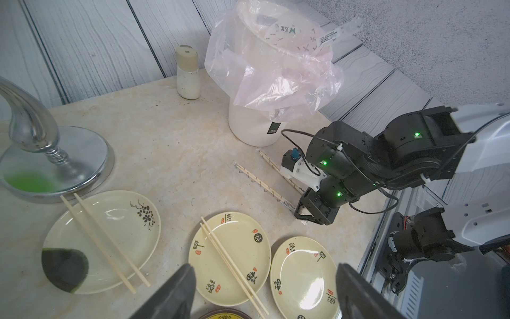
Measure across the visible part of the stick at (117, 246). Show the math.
Real size ≈ 19.3 cm
Edges: (74, 193), (149, 286)
Size in the image = √((149 - 74)² + (286 - 193)²) = 119 px
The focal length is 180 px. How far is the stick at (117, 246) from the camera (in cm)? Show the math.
Depth = focal length × real size / size in the image = 180 × 19.3 / 119 = 29.2 cm
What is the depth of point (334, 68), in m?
0.334
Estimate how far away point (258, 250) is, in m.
0.352
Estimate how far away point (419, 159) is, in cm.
20.5
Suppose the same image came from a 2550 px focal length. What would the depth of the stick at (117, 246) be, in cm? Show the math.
Depth = focal length × real size / size in the image = 2550 × 19.3 / 119 = 413.6 cm
